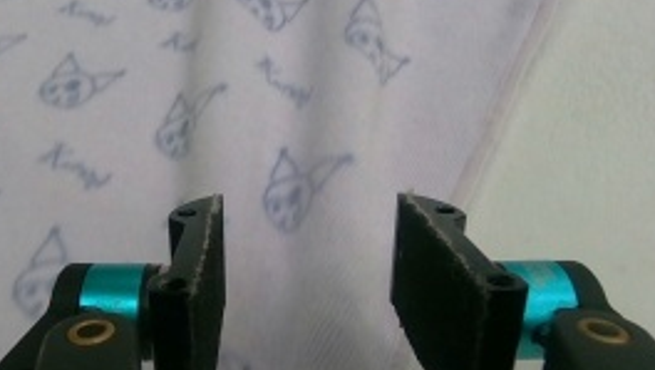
depth reading for the point at (455, 40) - 0.20m.
depth reading for the point at (150, 43) - 0.20m.
depth reading for the point at (455, 264) - 0.08m.
depth reading for the point at (88, 232) - 0.14m.
depth reading for the point at (435, 105) - 0.17m.
